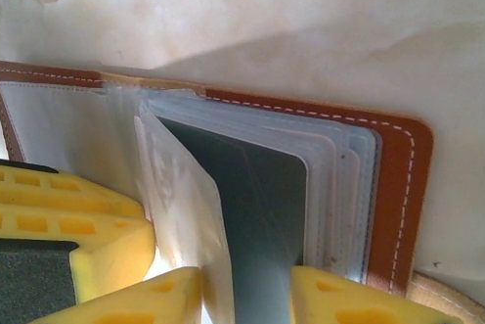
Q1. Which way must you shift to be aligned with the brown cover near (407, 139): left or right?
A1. Right.

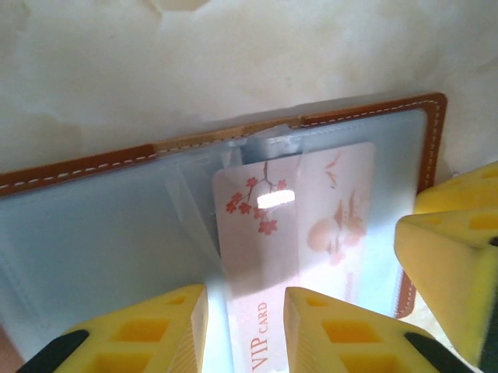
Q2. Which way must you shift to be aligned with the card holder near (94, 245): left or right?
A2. Left.

